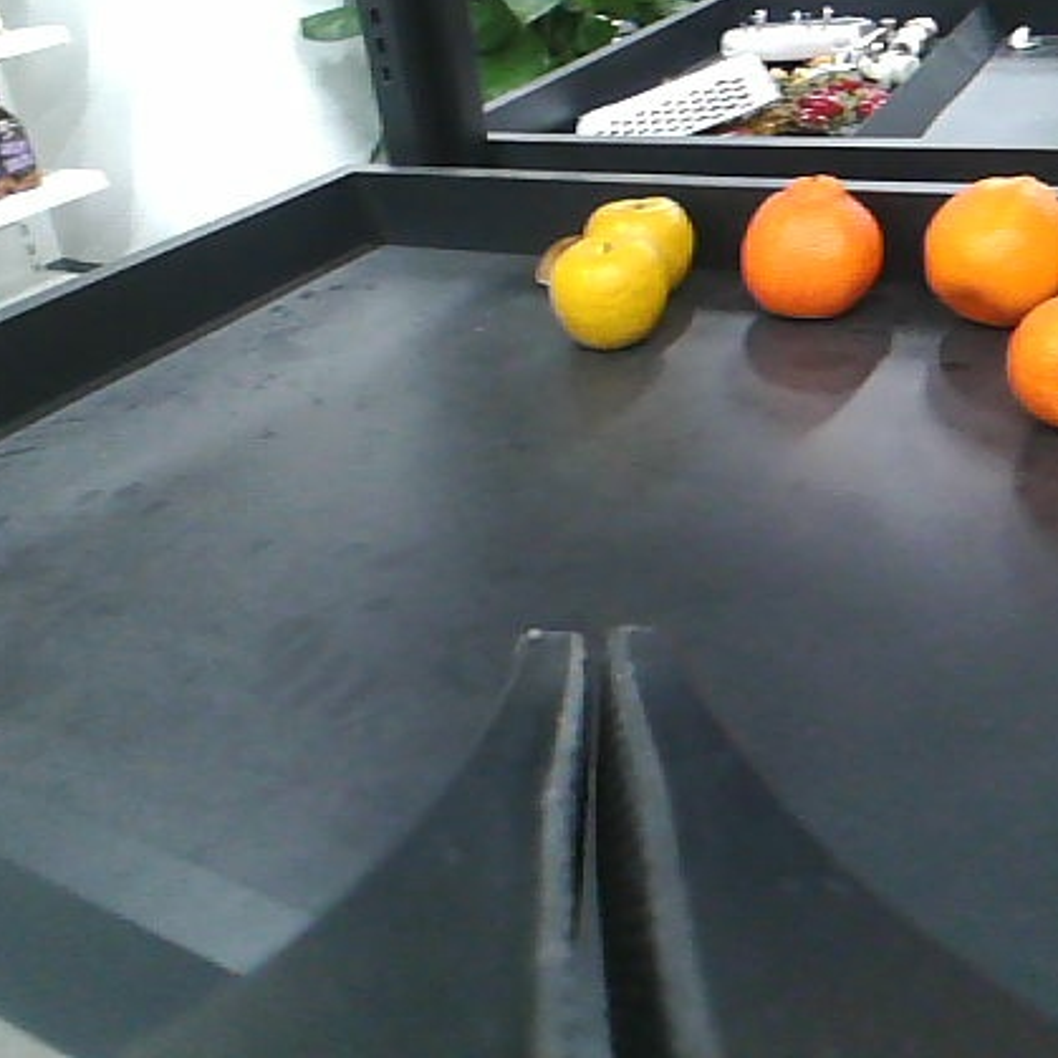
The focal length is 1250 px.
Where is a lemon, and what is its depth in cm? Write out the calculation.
Location: (609, 286)
Endpoints: (549, 294), (667, 294)
Size in pixels = 667 - 549 = 118 px
Real size ≈ 8.4 cm
Depth = focal length × real size / size in pixels = 1250 × 8.4 / 118 = 89.0 cm
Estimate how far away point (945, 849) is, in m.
0.44
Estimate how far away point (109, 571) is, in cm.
68.4
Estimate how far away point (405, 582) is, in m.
0.64
